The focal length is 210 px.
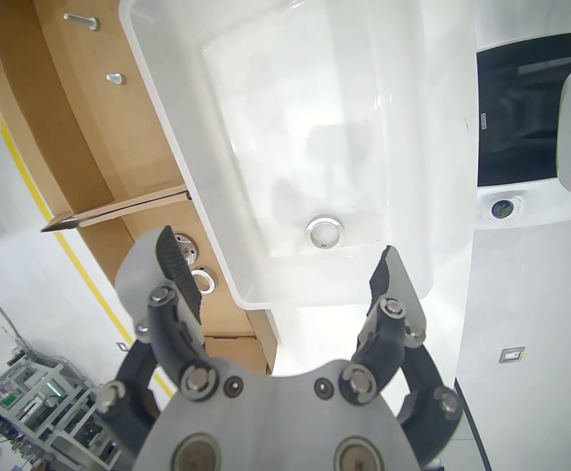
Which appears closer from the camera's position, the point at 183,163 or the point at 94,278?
the point at 183,163

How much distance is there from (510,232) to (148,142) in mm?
1166

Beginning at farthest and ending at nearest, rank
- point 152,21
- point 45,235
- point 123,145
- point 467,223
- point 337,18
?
1. point 45,235
2. point 123,145
3. point 467,223
4. point 337,18
5. point 152,21

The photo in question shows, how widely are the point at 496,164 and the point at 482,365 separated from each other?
1166 millimetres

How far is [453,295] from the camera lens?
273 mm

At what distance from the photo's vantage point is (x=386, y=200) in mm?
249

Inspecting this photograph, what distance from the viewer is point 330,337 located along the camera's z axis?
362 millimetres

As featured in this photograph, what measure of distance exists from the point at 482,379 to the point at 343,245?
152.6cm

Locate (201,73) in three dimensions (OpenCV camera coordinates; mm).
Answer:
(-87, -187, 232)

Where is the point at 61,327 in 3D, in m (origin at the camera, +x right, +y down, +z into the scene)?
(-2.313, 0.940, 2.109)

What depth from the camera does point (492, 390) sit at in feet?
3.601

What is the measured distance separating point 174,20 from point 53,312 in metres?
3.016

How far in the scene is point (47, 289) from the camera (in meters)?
1.848

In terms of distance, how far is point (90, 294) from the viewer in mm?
1717

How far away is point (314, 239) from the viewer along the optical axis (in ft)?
0.935

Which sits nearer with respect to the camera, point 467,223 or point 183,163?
point 183,163

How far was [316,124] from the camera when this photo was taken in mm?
232

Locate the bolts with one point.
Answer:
(80, 20)
